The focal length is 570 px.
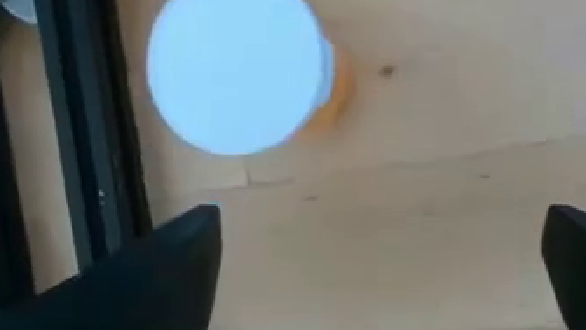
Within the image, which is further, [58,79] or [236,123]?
[58,79]

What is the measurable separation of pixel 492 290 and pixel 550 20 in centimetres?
9.2

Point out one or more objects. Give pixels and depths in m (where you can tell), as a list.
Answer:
- white cap (238, 61): 0.135 m
- orange medicine bottle (327, 96)

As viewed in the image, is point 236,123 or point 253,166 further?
point 253,166

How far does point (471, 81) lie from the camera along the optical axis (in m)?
0.19

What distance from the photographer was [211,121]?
0.452 ft

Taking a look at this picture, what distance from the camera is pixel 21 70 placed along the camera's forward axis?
0.746 feet

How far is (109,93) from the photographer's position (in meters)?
0.20

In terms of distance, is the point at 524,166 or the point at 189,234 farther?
the point at 524,166

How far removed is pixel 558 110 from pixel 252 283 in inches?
4.86

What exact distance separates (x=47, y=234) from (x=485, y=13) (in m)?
0.18

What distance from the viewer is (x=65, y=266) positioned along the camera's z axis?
0.23 m

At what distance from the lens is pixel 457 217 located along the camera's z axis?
19.1 centimetres

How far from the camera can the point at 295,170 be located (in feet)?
0.67

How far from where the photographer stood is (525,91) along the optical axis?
182 millimetres

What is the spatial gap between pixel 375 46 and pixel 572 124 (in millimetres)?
70

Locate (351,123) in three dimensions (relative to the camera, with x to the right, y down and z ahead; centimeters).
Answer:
(2.1, -1.5, 19.8)

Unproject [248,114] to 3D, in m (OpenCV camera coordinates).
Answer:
(-0.010, -0.012, 0.136)
